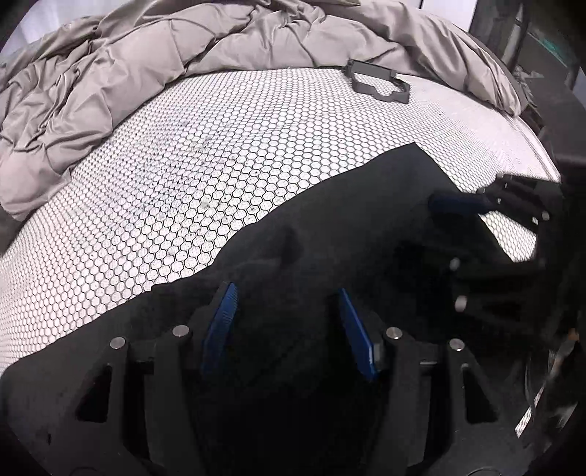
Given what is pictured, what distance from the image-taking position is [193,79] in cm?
34.6

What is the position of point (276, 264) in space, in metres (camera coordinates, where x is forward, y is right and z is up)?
(0.142, -0.006, -0.018)

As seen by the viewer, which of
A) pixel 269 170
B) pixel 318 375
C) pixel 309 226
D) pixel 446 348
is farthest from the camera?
pixel 269 170

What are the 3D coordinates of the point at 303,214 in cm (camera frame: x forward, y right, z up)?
(16.2, 1.2, 1.5)

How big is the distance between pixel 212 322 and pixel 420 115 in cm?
43.1

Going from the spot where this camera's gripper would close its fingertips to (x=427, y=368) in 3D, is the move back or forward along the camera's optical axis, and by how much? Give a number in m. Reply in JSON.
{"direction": "back", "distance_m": 0.072}

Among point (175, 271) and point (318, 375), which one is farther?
point (175, 271)

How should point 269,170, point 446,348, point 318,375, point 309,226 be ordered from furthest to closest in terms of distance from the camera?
1. point 269,170
2. point 309,226
3. point 318,375
4. point 446,348

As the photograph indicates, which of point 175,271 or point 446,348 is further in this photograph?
point 175,271

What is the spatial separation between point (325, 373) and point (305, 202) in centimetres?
11.7

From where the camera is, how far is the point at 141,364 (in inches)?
2.37

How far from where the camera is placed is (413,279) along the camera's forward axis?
137 millimetres

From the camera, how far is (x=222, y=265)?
14.6 cm

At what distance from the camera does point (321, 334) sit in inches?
4.69

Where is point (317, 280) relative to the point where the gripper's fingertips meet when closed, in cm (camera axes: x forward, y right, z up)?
(0.5, 1.9, 0.8)

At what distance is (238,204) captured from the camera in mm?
194

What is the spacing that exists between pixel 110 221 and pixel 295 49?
45.9 cm

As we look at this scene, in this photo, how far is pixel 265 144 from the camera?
0.781ft

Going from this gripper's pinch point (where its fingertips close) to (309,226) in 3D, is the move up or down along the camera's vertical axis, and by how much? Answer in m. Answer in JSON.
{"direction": "up", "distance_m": 0.041}

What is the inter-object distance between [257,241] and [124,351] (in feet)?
0.356

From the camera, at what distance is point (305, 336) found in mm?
120

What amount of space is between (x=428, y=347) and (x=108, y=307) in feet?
0.690

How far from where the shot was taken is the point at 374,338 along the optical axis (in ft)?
0.243

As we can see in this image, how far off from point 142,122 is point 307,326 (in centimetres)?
36.2

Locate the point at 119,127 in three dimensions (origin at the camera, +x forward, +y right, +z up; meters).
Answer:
(0.268, -0.271, 0.176)

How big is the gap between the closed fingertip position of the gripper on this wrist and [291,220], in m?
0.053

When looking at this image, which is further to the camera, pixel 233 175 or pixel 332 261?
pixel 233 175
